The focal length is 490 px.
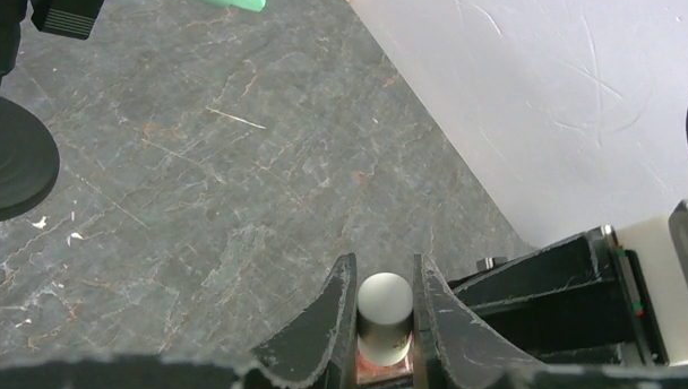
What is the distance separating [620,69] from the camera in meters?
0.68

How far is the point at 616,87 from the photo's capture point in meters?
0.69

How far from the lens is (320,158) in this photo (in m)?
0.62

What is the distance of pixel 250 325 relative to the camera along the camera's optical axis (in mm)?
450

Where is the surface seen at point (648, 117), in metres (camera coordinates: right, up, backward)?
(0.446, 0.114, -0.671)

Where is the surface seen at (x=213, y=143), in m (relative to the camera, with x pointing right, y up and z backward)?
(-0.135, 0.054, -0.532)

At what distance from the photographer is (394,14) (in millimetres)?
860

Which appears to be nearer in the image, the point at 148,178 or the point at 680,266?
the point at 680,266

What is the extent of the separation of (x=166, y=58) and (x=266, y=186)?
6.92 inches

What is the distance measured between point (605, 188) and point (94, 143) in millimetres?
696

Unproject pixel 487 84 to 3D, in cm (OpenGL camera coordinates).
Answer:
(24.0, 18.4, -79.9)

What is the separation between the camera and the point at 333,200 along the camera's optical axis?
592 mm

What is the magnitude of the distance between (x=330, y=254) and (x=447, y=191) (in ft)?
0.91

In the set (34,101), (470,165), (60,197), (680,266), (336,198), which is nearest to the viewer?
(680,266)

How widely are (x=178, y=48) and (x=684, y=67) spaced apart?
653 mm

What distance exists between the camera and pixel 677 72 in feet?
2.08

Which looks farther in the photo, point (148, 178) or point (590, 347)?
point (148, 178)

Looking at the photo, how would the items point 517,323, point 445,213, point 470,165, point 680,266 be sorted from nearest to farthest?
point 680,266, point 517,323, point 445,213, point 470,165

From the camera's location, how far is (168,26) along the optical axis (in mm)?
577

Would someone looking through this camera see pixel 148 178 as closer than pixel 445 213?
Yes

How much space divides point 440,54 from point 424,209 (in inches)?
11.85

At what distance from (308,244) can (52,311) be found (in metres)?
0.24

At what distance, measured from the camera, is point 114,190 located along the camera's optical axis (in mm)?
443
